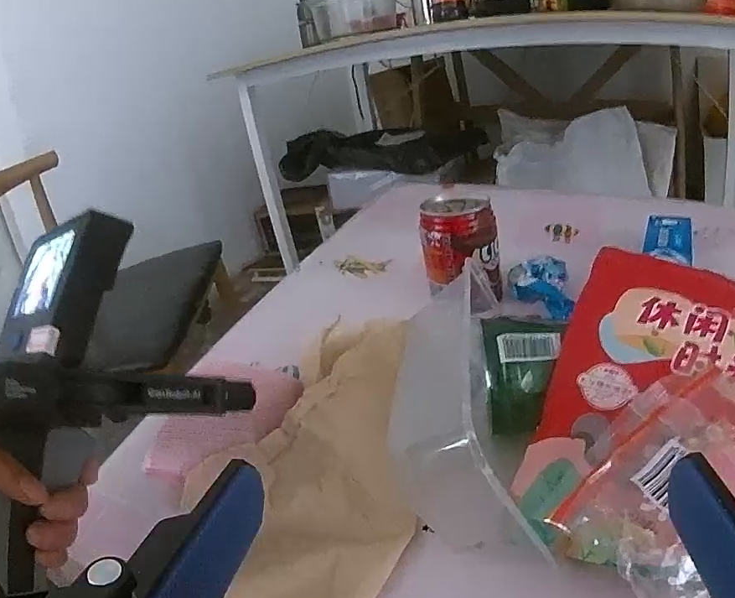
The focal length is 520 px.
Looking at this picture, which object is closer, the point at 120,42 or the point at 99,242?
the point at 99,242

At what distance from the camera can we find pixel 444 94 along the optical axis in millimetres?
1879

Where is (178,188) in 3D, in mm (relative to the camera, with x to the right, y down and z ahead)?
(-658, -376, 1661)

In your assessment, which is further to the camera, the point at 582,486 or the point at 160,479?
the point at 160,479

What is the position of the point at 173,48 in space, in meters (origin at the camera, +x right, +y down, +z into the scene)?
(-0.706, -0.861, 1.560)

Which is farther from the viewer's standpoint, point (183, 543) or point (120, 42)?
point (120, 42)

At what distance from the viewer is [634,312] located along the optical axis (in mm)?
256

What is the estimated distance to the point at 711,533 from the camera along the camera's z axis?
7.5 cm

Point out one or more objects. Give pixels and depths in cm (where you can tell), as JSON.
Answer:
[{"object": "red snack bag", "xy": [669, 374], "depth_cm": 22.7}, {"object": "torn clear bag", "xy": [685, 592]}, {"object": "white shelf table", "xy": [509, 39], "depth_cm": 79.3}, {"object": "clear plastic container", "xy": [447, 424]}]

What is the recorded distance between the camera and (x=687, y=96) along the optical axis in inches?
58.18

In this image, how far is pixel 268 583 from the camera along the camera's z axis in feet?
0.764

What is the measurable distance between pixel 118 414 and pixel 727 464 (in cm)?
27.6

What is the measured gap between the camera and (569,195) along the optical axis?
2.121ft

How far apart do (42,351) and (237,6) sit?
1981mm

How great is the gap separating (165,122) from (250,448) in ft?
5.192

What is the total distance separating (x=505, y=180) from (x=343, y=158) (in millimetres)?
404

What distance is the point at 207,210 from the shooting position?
1.777 m

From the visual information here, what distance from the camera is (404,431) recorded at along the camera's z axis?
21.2cm
